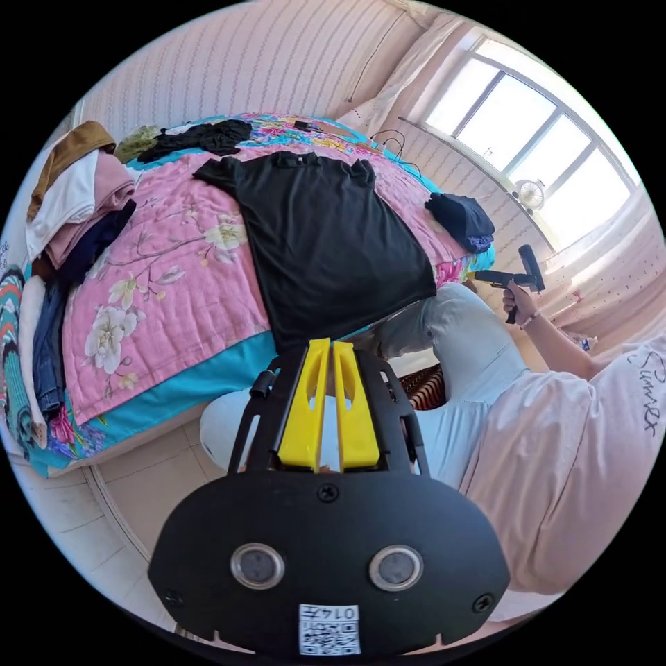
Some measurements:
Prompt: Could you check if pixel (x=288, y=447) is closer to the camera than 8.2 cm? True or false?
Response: true

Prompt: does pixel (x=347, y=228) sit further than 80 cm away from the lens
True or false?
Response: false

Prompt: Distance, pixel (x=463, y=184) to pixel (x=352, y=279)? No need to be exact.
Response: 203 cm

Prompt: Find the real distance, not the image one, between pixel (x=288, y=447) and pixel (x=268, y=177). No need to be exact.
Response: 77 cm

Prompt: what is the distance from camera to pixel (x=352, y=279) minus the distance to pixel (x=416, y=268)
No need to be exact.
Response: -10 cm

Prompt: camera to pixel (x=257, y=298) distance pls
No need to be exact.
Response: 35 cm

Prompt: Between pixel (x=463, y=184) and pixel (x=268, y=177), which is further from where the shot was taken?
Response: pixel (x=463, y=184)

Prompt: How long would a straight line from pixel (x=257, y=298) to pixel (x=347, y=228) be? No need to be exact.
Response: 33 cm

